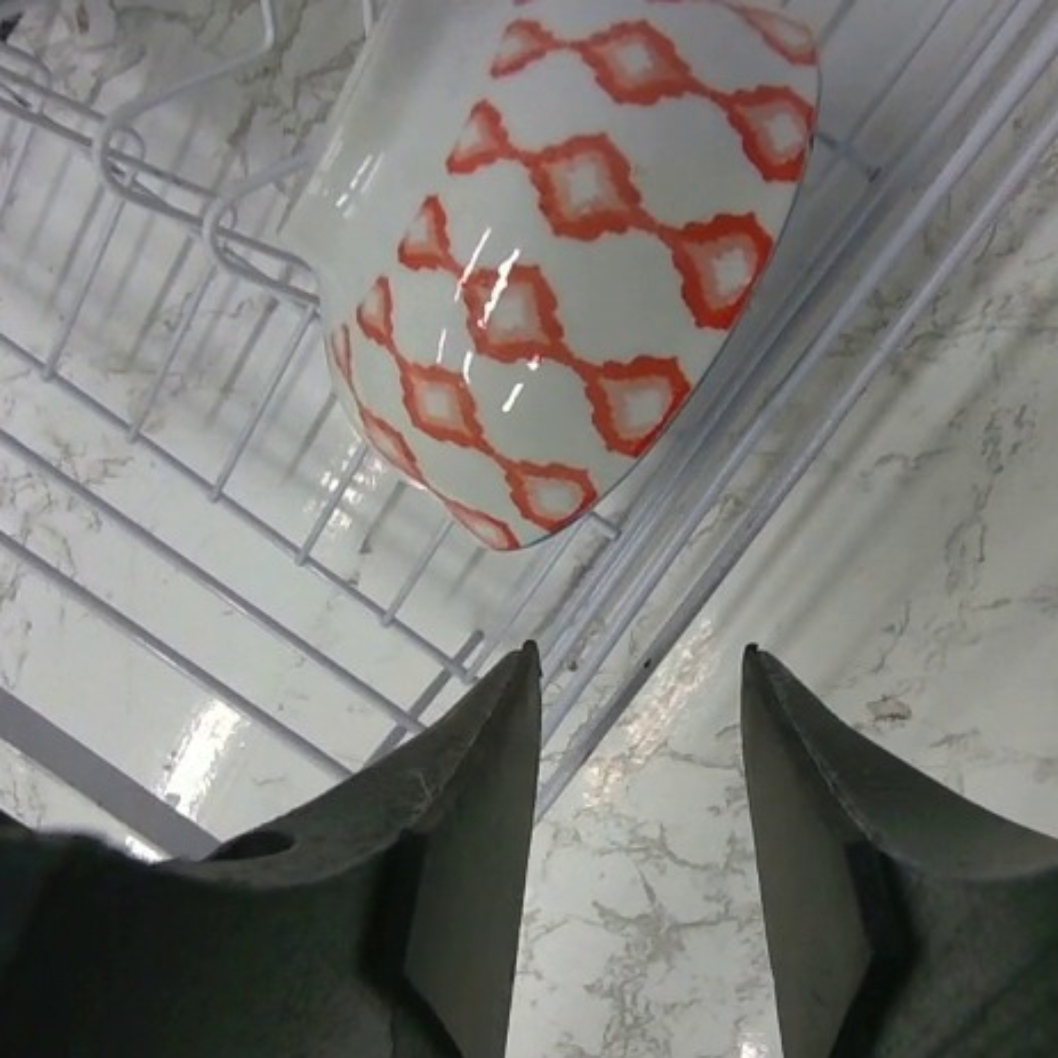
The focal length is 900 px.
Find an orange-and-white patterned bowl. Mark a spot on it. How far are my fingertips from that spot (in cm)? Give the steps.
Where the fingertips would meet: at (640, 675), depth ≈ 14.9 cm
Orange-and-white patterned bowl: at (535, 218), depth ≈ 12.5 cm
Forward = object depth - fingertip depth = 12.5 - 14.9 = -2.4 cm
Right of the fingertips ≈ -1.4 cm
Down from the fingertips ≈ -6.7 cm
Straight-line distance = √(forward² + right² + down²) = √((-2.4)² + (-1.4)² + (-6.7)²) = 7.3 cm
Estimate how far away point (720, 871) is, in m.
0.291
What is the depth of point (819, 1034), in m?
0.085
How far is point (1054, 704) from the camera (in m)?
0.261
